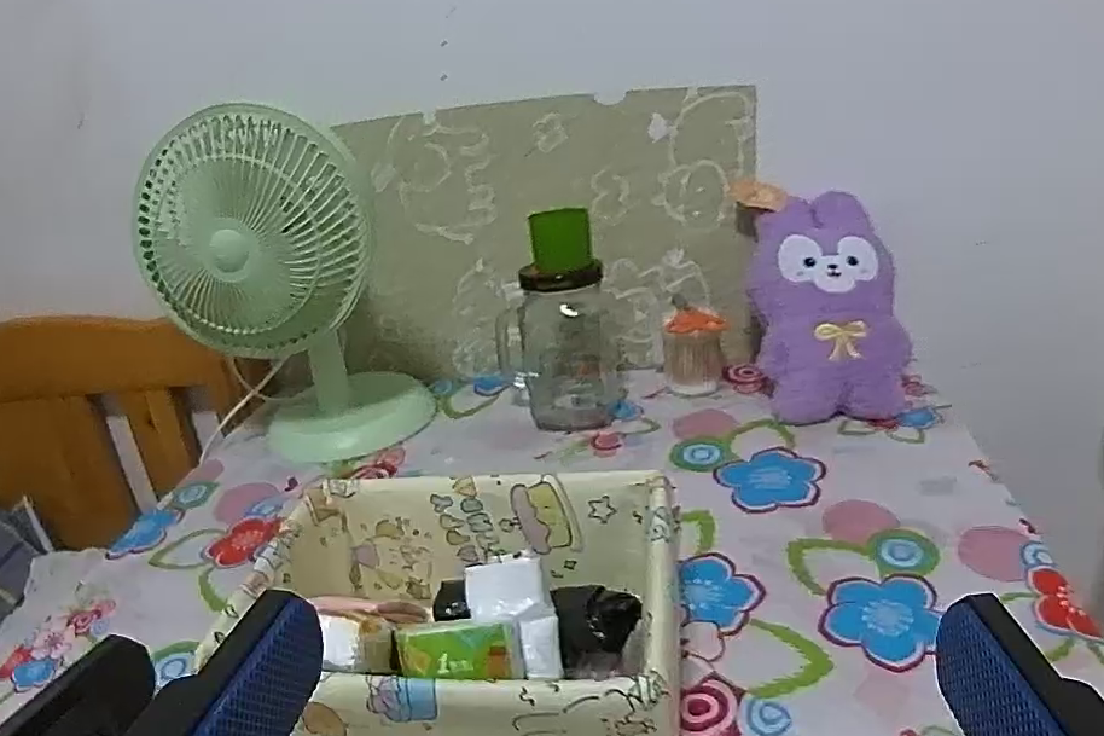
After rotating the image a quarter turn to the right, would the green desk fan sit below or above the purple plush rabbit? Format: JSON
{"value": "above"}
To set a cup at the far left of the pair in the image, next to which object should it go, the green lid or the green desk fan? Format: JSON
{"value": "the green desk fan"}
If the green lid is handed over to where the purple plush rabbit sits, which way does it travel in the image, right or left? Format: JSON
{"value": "right"}
